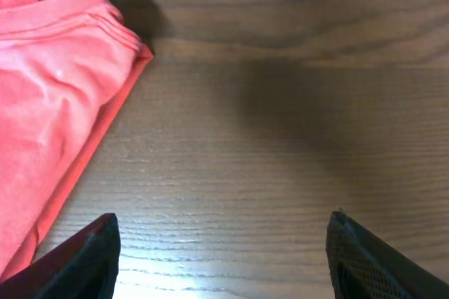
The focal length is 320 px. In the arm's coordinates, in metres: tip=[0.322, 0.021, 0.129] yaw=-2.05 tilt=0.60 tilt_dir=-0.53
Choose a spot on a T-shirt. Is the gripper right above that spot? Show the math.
T-shirt: pixel (0, 94)
Where the gripper would land: (214, 202)
Error right in the picture ≈ -0.151 m
Error up in the picture ≈ 0.074 m
Picture right, in the arm's axes = (cos(yaw), sin(yaw)) = (cos(-2.05), sin(-2.05)) = (-0.461, -0.887)
Picture up, in the arm's axes = (-sin(yaw), cos(yaw)) = (0.887, -0.461)
Move = error right * picture right + error up * picture up = -0.151 * (-0.461, -0.887) + 0.074 * (0.887, -0.461) = (0.135, 0.100) m
Target = tip + move = (0.322, 0.021) + (0.135, 0.100) = (0.457, 0.121) m
Length of the move = sqrt(0.135^2 + 0.100^2) = 0.168 m
Lined up (within 0.02 m)? 0.168 >= 0.02, so no
